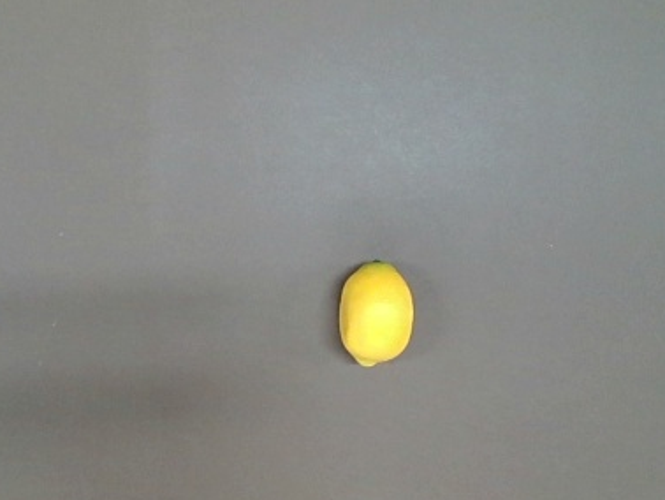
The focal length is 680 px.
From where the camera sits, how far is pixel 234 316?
2.011ft

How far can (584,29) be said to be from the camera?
62.0 centimetres

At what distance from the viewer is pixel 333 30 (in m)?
0.599

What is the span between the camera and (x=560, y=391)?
2.128 feet

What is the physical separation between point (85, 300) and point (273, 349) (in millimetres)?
177

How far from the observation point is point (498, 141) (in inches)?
24.48

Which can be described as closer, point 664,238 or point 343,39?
point 343,39

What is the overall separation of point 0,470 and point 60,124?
0.329m

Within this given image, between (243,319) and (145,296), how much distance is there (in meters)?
0.092

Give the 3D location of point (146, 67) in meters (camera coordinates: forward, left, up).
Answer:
(0.586, 0.161, 0.157)

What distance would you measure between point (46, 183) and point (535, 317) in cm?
45.7

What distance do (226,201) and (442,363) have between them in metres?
0.247

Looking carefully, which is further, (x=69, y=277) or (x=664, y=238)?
(x=664, y=238)

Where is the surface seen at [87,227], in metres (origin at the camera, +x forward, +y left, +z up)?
(0.593, 0.219, 0.020)

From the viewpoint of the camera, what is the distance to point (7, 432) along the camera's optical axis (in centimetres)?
60.2

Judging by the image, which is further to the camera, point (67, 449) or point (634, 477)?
point (634, 477)

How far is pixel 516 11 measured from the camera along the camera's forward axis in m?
0.612

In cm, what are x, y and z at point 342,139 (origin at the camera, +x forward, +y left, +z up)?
(60.8, -0.7, 9.5)

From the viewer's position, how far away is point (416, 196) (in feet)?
2.031

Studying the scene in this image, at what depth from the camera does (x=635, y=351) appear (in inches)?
25.65

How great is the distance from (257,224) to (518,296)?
0.246 m
